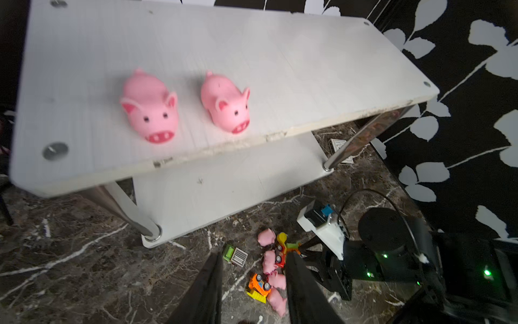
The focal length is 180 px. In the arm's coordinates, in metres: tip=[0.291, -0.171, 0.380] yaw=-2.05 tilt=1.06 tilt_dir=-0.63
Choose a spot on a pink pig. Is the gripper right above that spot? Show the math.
Pink pig: pixel (148, 103)
Where the gripper would land: (247, 263)
Gap right in the image ≈ -0.070 m
Gap up in the image ≈ 0.079 m
Image right, in the arm's axes = (cos(yaw), sin(yaw)) = (cos(-2.05), sin(-2.05)) = (-0.461, -0.887)
Image up, in the arm's axes = (-sin(yaw), cos(yaw)) = (0.887, -0.461)
Move = gap right * image right + gap up * image up = -0.070 * (-0.461, -0.887) + 0.079 * (0.887, -0.461) = (0.102, 0.026) m
Target = tip + move = (0.291, -0.171) + (0.102, 0.026) = (0.393, -0.145) m
Length of the move = sqrt(0.102^2 + 0.026^2) = 0.105 m
Lined up (within 0.02 m)? 0.105 >= 0.02, so no
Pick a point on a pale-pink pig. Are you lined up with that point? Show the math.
Pale-pink pig: pixel (268, 262)
Where the gripper would land: (247, 263)
Gap right in the image ≈ 0.117 m
Gap up in the image ≈ 0.025 m
Image right, in the arm's axes = (cos(yaw), sin(yaw)) = (cos(-2.05), sin(-2.05)) = (-0.461, -0.887)
Image up, in the arm's axes = (-sin(yaw), cos(yaw)) = (0.887, -0.461)
Move = gap right * image right + gap up * image up = 0.117 * (-0.461, -0.887) + 0.025 * (0.887, -0.461) = (-0.032, -0.115) m
Target = tip + move = (0.291, -0.171) + (-0.032, -0.115) = (0.259, -0.286) m
Length of the move = sqrt((-0.032)^2 + (-0.115)^2) = 0.119 m
Lined up (within 0.02 m)? 0.119 >= 0.02, so no
